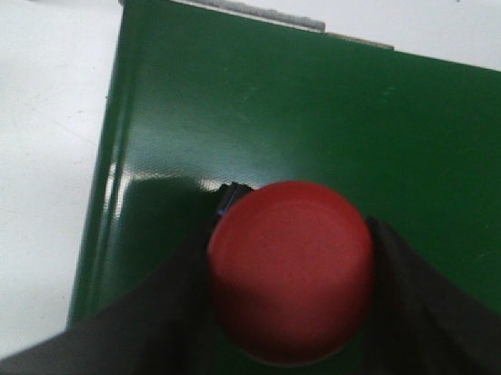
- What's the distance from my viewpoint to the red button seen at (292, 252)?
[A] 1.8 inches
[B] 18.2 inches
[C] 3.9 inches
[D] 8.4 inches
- [C]
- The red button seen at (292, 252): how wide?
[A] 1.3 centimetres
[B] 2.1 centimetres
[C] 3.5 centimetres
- [C]
